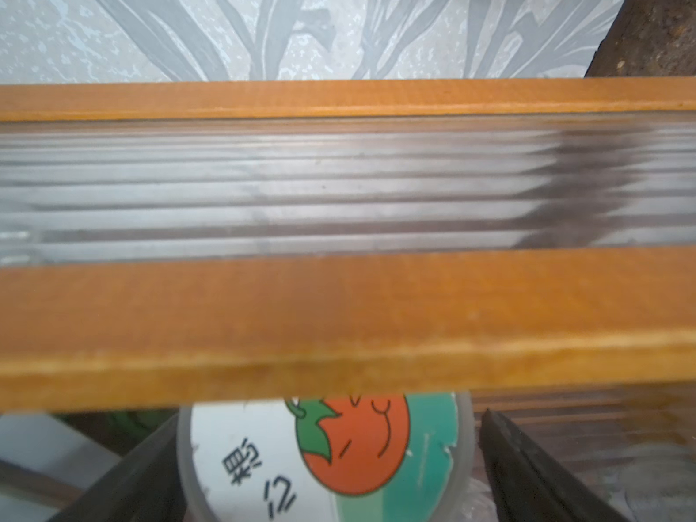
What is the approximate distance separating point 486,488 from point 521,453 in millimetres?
113

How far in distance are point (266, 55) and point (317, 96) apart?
32.7 cm

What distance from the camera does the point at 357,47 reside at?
1.194 ft

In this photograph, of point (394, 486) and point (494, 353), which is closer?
point (494, 353)

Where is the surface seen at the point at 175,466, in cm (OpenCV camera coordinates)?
(-4.8, 5.3, 8.0)

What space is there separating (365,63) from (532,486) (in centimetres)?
41.8

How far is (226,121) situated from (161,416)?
0.371 feet

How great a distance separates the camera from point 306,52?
1.185 ft

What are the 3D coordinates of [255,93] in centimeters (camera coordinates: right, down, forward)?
(-3.2, -5.4, 10.1)

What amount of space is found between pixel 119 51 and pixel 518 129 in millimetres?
443

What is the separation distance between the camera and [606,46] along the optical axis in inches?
8.06

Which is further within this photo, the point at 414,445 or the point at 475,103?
the point at 475,103

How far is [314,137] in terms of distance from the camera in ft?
0.289

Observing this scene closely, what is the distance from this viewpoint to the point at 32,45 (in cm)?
31.9

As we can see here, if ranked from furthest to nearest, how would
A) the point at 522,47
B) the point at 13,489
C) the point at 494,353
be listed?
1. the point at 522,47
2. the point at 13,489
3. the point at 494,353

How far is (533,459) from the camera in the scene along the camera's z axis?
2.89 inches

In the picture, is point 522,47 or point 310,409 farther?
point 522,47

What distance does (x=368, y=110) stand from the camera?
9.9 cm

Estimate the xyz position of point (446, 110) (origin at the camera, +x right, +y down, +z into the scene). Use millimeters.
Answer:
(33, -47, 100)

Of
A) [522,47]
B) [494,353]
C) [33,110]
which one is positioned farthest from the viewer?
[522,47]

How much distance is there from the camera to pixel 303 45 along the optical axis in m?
0.355

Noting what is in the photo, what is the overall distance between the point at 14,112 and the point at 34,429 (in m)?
0.089

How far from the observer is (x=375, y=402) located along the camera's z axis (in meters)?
0.083
